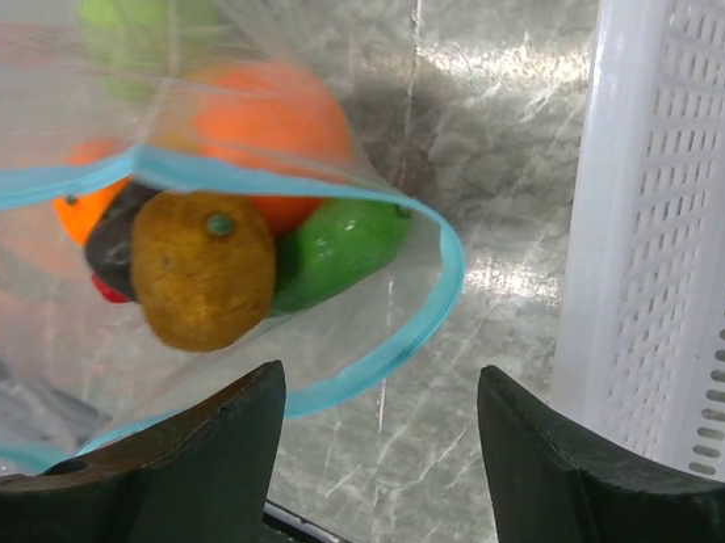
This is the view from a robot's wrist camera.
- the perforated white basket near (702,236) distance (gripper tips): 14 cm
